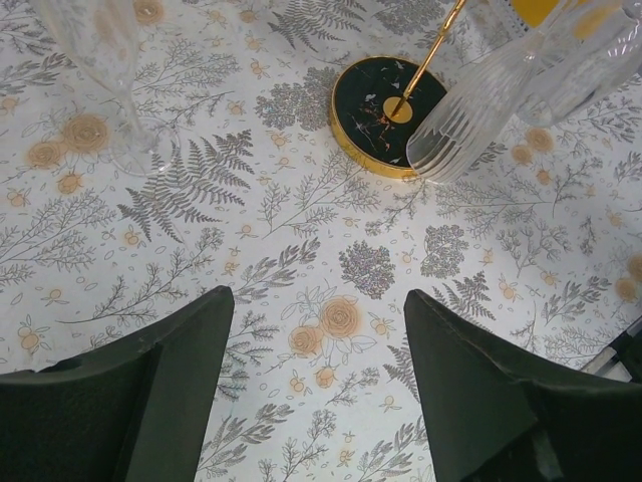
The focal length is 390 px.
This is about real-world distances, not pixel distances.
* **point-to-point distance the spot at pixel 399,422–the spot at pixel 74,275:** 0.33 m
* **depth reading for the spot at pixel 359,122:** 0.43 m
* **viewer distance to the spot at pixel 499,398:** 0.07 m
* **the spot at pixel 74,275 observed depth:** 0.35 m
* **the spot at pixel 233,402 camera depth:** 0.34 m
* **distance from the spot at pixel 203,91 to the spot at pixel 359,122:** 0.18 m
